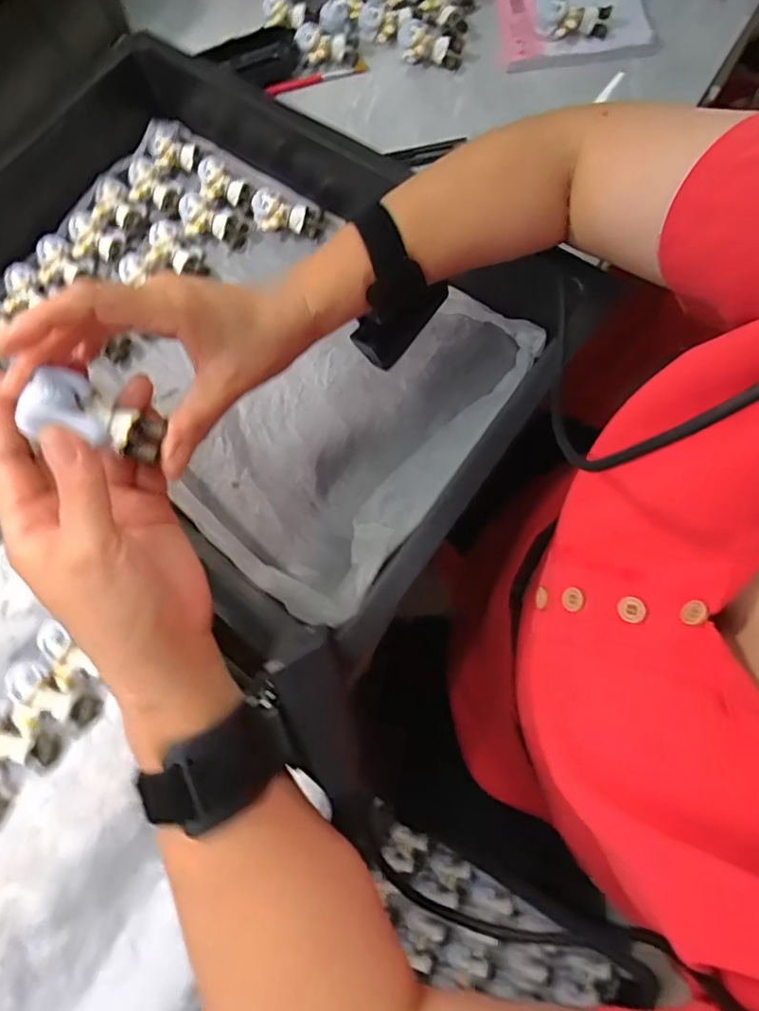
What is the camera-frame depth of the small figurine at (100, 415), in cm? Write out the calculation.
Edges: (18, 399), (166, 428)
Physical size across the line of sight ≈ 6.9 cm
Size in the image = √((166 - 18)² + (428 - 399)²) = 151 px
Focal length ≈ 550 px
Depth = focal length · physical size / size in the image = 550 · 6.9 / 151 = 25.1 cm
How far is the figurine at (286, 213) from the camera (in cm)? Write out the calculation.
Edges: (250, 204), (322, 230)
Physical size across the line of sight ≈ 6.7 cm
Size in the image = √((322 - 250)² + (230 - 204)²) = 77 px
Depth = focal length · physical size / size in the image = 550 · 6.7 / 77 = 47.9 cm
